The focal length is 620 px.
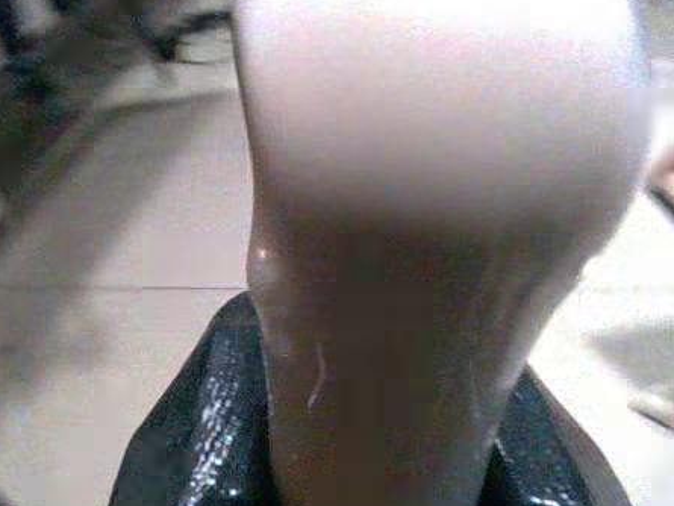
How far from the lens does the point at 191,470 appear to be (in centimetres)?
5.6

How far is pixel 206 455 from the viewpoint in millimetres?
57

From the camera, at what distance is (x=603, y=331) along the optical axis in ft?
3.069

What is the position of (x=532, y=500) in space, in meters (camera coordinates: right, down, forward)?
(0.017, 0.022, 0.056)

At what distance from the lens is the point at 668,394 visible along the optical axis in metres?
0.851

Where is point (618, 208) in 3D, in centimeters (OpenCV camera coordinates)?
(2.5, -0.4, 5.8)

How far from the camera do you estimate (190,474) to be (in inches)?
2.21

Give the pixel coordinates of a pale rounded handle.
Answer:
(439,196)

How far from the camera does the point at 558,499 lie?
57 mm

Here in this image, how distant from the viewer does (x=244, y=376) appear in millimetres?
62

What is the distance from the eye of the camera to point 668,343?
90.4cm
